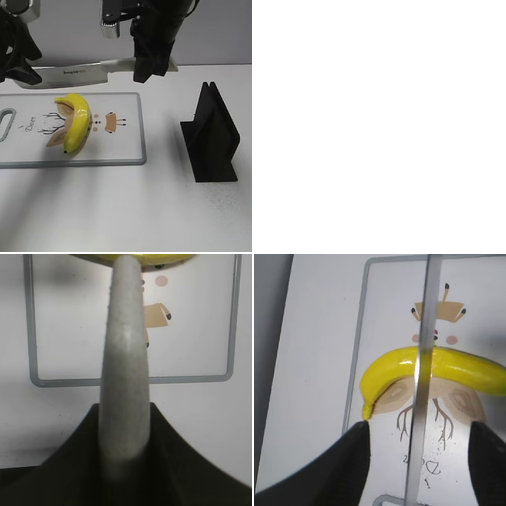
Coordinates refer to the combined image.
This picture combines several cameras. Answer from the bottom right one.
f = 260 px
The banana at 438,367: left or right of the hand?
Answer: right
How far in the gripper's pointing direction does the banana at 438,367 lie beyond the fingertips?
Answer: ~15.6 centimeters
